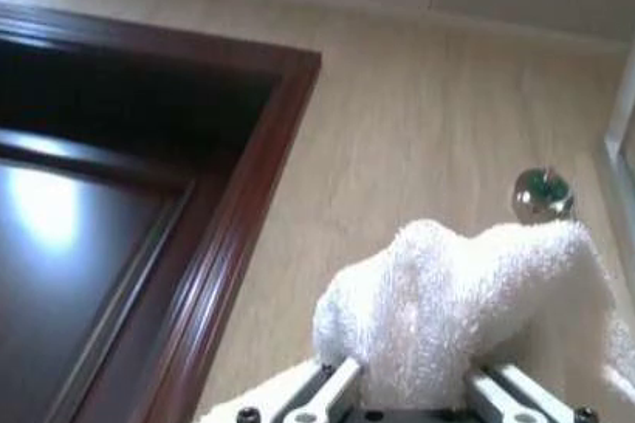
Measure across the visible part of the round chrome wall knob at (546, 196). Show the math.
Physical size ≈ 8.9 cm
Edge pixels: (513, 196), (572, 196)
Size in the image = 572 − 513 = 59 px
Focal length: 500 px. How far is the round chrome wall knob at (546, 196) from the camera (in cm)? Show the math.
Distance = focal length × physical size ÷ size in the image = 500 × 8.9 ÷ 59 = 75.4 cm
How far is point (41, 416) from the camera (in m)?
0.63
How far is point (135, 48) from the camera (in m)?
0.94
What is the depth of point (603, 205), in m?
0.82
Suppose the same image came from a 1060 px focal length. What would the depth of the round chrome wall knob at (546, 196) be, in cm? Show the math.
Distance = focal length × physical size ÷ size in the image = 1060 × 8.9 ÷ 59 = 159.9 cm
